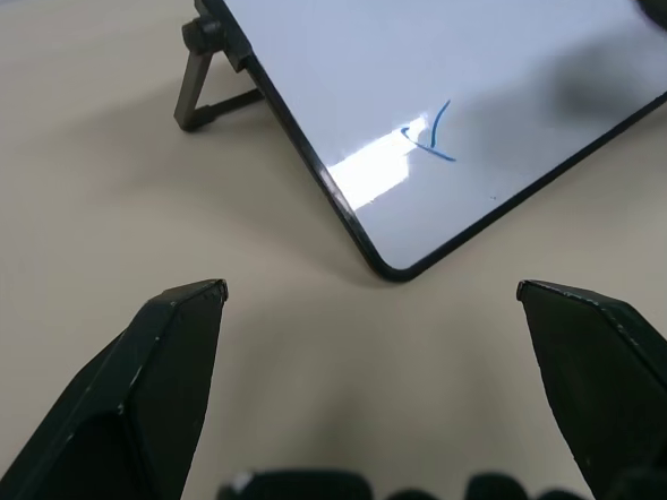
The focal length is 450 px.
estimated 3D distance, the spot at (582, 156) to the spot at (185, 462): 221 mm
line length the spot at (485, 9) to the spot at (384, 195): 116 mm
the spot at (384, 195) distance to camera: 180 mm
camera range to the spot at (640, 350): 65 mm
lens-to-spot at (591, 156) distance: 223 mm
